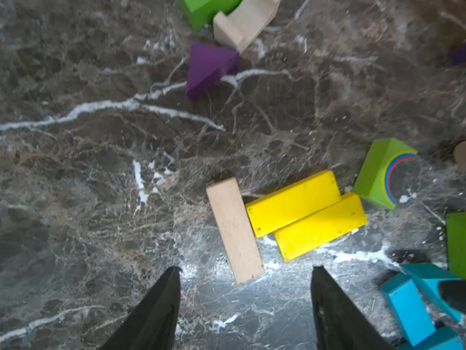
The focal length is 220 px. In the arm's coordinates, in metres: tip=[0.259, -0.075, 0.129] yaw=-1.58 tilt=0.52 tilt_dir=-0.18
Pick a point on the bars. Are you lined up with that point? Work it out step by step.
Bars: pixel (292, 203)
Going straight down, the gripper lands at: (233, 219)
Gap right in the picture ≈ 0.056 m
Gap up in the picture ≈ 0.014 m
Picture right, in the arm's axes = (cos(yaw), sin(yaw)) = (cos(-1.58), sin(-1.58)) = (-0.009, -1.000)
Picture up, in the arm's axes = (-sin(yaw), cos(yaw)) = (1.000, -0.009)
Move = gap right * picture right + gap up * picture up = 0.056 * (-0.009, -1.000) + 0.014 * (1.000, -0.009) = (0.013, -0.056) m
Goal = tip + move = (0.259, -0.075) + (0.013, -0.056) = (0.272, -0.131) m
Distance to move = sqrt(0.013^2 + (-0.056)^2) = 0.057 m
Lined up (within 0.02 m)? 0.057 >= 0.02, so no
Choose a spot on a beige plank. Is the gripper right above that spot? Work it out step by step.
Beige plank: pixel (234, 230)
Going straight down, the gripper lands at: (233, 219)
Gap right in the picture ≈ 0.001 m
Gap up in the picture ≈ -0.009 m
Picture right, in the arm's axes = (cos(yaw), sin(yaw)) = (cos(-1.58), sin(-1.58)) = (-0.009, -1.000)
Picture up, in the arm's axes = (-sin(yaw), cos(yaw)) = (1.000, -0.009)
Move = gap right * picture right + gap up * picture up = 0.001 * (-0.009, -1.000) + (-0.009) * (1.000, -0.009) = (-0.009, -0.001) m
Goal = tip + move = (0.259, -0.075) + (-0.009, -0.001) = (0.250, -0.076) m
Distance to move = sqrt((-0.009)^2 + (-0.001)^2) = 0.009 m
Lined up (within 0.02 m)? 0.009 < 0.02, so yes
